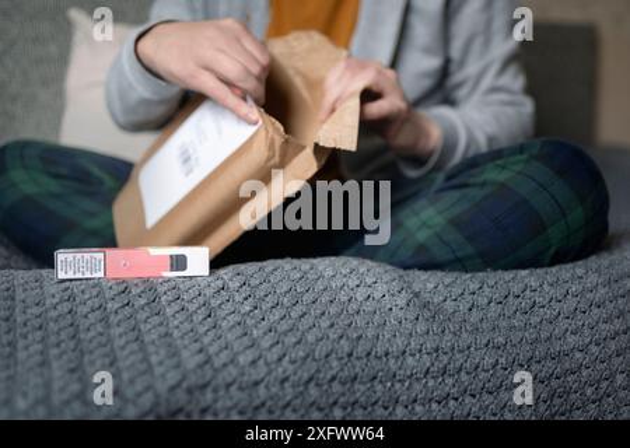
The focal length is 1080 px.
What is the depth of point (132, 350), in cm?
81.1
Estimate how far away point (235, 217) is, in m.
0.995
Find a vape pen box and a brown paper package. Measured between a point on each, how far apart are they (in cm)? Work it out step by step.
Vape pen box: pixel (132, 263), depth: about 90.8 cm
Brown paper package: pixel (254, 157), depth: about 96.2 cm
Difference across the image: about 13.6 cm
Depth difference = 96.2 - 90.8 = 5.4 cm
Distance = sqrt(difference across the image^2 + depth difference^2) = sqrt(13.6^2 + 5.4^2) = 14.6 cm
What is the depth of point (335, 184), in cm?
109.1
